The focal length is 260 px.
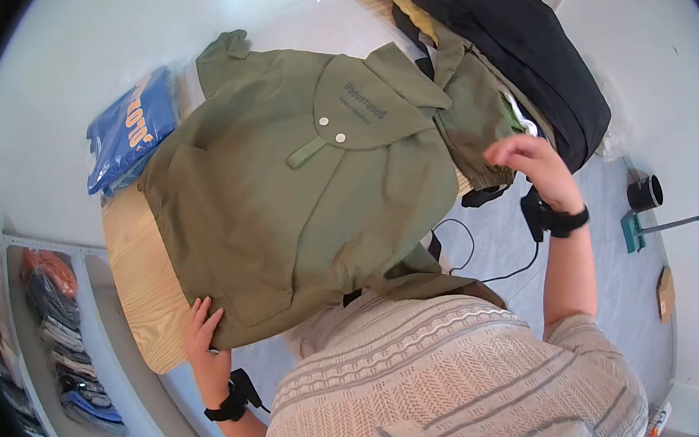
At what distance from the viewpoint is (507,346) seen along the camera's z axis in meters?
0.168

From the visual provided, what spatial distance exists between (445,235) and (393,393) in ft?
3.281

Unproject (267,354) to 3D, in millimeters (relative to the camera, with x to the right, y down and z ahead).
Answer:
(-348, 557, 934)

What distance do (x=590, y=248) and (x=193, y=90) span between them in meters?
0.752

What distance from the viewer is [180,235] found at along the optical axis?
0.365m

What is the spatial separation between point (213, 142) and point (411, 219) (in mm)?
344

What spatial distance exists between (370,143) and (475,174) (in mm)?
165

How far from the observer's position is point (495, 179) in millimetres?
350

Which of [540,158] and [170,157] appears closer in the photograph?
[540,158]

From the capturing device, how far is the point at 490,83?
35.0cm

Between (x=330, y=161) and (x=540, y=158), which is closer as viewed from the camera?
(x=540, y=158)

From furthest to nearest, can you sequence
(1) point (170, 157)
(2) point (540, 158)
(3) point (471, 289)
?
(1) point (170, 157), (3) point (471, 289), (2) point (540, 158)

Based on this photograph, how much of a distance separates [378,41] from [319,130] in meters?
0.239

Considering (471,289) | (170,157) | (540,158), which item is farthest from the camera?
(170,157)

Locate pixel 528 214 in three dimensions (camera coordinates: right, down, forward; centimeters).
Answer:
(25.2, -0.7, 30.5)

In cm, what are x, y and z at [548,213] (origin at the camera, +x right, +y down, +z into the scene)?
(26.8, -0.8, 27.7)

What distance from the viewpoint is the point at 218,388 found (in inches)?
10.90

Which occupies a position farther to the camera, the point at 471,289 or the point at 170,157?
the point at 170,157

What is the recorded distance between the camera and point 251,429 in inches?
10.26

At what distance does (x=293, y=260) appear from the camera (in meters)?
0.350

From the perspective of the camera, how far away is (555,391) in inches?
4.37

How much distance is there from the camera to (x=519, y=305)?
0.999m

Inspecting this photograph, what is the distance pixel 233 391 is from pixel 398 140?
461 millimetres
